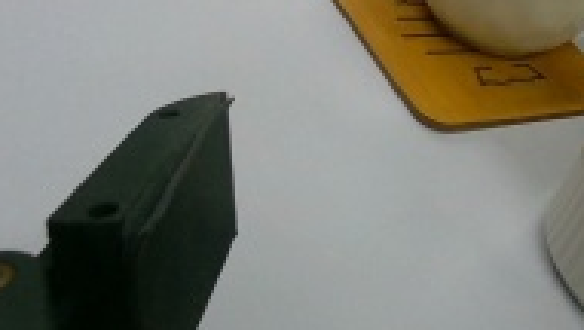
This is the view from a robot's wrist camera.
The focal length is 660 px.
**Question:** Report the depth value at the spot at pixel (399, 29).
**Answer:** 338 millimeters.

**Question:** Which one's nearer, the spot at pixel (1, 261) or the spot at pixel (414, 218)?
**Answer:** The spot at pixel (1, 261).

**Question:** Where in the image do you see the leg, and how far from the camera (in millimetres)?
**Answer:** Can't see any leg.

**Question:** Give a pixel on an orange coaster, and its distance along the optical axis in millimetres.
**Answer:** (457, 59), 330 millimeters

